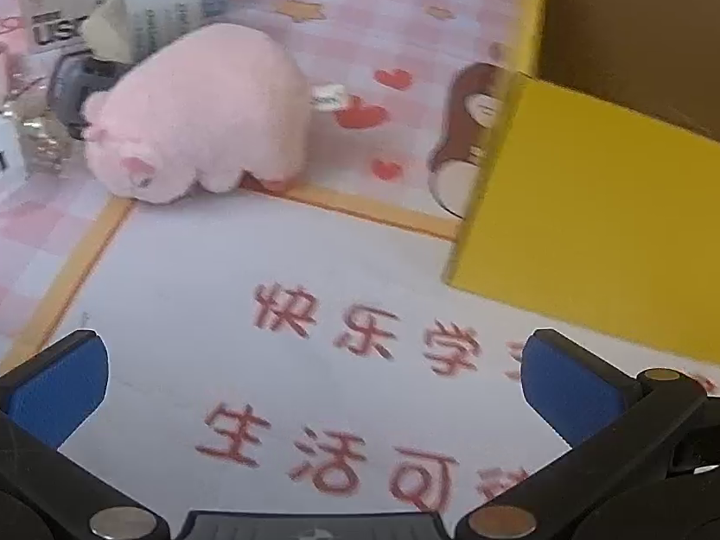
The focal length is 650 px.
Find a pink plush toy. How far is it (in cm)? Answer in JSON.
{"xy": [214, 108], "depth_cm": 28.9}
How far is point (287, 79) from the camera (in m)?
0.304
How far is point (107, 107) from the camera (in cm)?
29.0
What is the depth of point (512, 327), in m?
0.285
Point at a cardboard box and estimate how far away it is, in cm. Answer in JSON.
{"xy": [700, 178], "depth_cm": 21.4}
